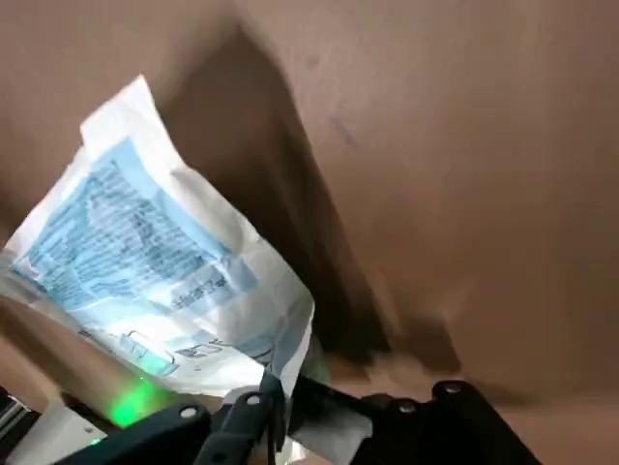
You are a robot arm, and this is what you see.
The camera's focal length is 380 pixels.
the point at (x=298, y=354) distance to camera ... 0.130 metres
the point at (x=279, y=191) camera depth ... 0.114 metres
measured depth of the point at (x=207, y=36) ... 0.093 metres
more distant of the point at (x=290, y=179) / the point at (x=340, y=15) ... the point at (x=290, y=179)
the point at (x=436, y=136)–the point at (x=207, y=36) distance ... 0.061 metres
